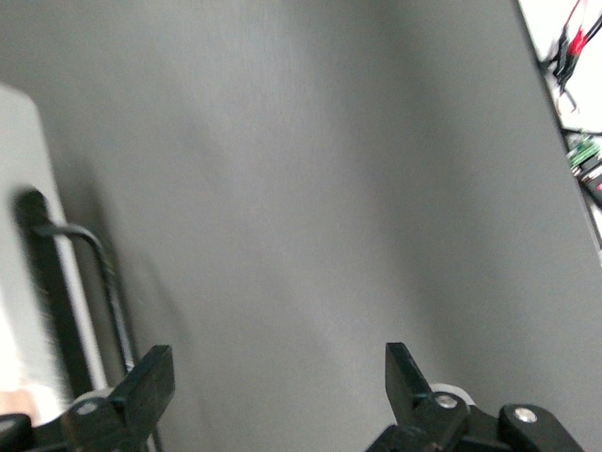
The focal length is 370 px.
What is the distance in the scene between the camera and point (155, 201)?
321 mm

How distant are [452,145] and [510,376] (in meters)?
0.258

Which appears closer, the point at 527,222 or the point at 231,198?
the point at 231,198

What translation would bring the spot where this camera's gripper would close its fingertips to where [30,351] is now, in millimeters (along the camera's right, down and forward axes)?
(-132, 1, 24)

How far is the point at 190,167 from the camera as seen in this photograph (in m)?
0.322

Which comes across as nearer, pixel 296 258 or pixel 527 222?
pixel 296 258

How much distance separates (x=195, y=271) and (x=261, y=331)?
0.281ft

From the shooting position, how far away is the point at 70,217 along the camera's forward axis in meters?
0.315

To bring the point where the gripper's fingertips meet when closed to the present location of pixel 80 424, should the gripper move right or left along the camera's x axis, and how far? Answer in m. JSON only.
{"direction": "left", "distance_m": 0.051}

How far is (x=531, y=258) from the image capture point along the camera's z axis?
38.0 centimetres

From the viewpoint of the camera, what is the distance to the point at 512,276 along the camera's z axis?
379 millimetres

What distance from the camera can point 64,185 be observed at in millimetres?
310

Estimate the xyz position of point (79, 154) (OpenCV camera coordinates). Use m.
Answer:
(-0.191, -0.064, 0.308)

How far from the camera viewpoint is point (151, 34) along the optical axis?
11.96 inches

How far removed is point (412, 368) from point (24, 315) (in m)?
0.191

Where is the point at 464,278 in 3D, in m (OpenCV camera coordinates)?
(0.164, 0.049, 0.372)

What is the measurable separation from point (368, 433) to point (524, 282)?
22.9 centimetres

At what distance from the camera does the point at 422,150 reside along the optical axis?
1.146 ft

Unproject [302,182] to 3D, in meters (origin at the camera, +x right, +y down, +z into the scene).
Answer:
(-0.001, -0.044, 0.337)

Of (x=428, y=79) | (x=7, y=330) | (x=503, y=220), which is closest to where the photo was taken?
(x=7, y=330)

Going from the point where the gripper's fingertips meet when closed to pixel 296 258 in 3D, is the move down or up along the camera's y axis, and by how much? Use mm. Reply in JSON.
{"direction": "up", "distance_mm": 35}

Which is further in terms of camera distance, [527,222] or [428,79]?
[527,222]

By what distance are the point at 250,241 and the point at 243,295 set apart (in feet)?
0.169

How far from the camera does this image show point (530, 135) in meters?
0.362

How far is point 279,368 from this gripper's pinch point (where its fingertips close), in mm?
207

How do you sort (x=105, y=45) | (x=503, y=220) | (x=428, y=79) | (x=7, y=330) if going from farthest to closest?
(x=503, y=220)
(x=428, y=79)
(x=105, y=45)
(x=7, y=330)

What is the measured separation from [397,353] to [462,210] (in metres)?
0.266
